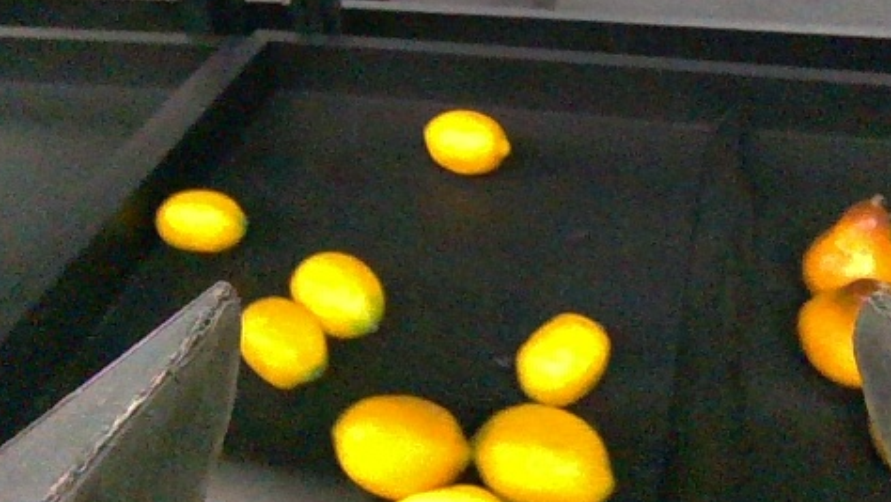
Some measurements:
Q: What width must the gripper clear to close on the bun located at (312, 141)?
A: Not in this picture.
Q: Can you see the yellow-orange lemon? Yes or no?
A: Yes.
